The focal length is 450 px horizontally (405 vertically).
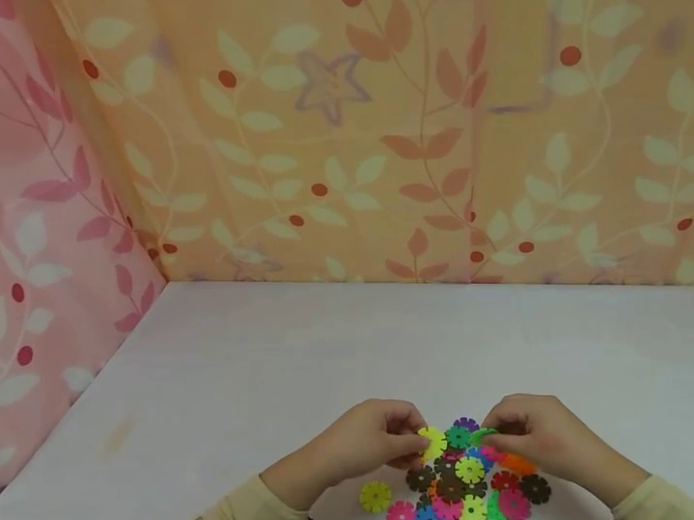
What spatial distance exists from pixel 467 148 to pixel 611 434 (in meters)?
0.435

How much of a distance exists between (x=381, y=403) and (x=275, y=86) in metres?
0.444

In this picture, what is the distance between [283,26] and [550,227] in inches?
19.07

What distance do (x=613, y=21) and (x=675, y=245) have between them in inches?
15.42

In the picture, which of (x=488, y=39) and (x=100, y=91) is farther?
(x=100, y=91)

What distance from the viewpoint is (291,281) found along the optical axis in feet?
2.803

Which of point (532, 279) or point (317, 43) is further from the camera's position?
point (532, 279)

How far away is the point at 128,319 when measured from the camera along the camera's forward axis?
75.6 centimetres

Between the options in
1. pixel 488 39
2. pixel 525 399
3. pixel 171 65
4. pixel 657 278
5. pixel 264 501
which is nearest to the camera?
pixel 264 501

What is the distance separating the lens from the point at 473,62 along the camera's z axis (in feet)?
1.701

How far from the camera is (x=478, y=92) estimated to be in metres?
0.547

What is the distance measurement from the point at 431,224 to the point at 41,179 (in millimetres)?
512

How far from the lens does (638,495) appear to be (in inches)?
13.21

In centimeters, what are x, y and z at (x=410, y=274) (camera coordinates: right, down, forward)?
(11.1, 2.8, 77.7)

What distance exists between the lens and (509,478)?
485mm

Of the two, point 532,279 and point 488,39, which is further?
point 532,279

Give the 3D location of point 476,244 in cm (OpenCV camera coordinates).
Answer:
(21.5, -2.9, 72.5)

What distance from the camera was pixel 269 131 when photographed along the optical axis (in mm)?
635

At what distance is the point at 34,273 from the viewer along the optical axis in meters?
0.602

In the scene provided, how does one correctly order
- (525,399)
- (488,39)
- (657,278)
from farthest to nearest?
(657,278) > (488,39) > (525,399)

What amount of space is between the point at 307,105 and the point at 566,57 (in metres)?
0.329

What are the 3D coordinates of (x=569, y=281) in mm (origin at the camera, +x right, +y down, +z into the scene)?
(385, 42, 741)

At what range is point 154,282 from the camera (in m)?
0.826
